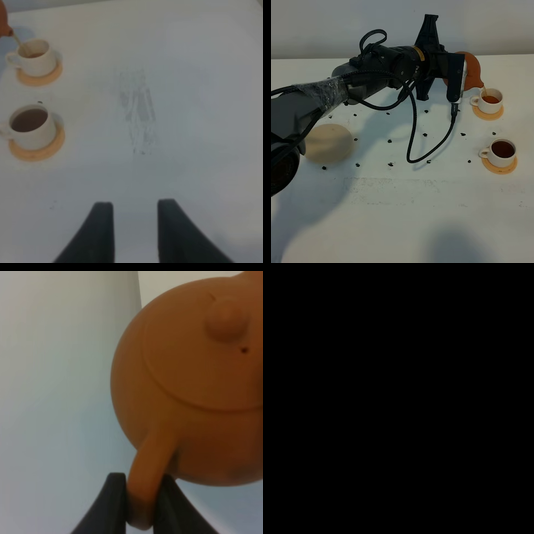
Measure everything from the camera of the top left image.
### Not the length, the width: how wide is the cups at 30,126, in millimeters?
~54 mm

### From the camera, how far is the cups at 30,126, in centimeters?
~42.3 cm

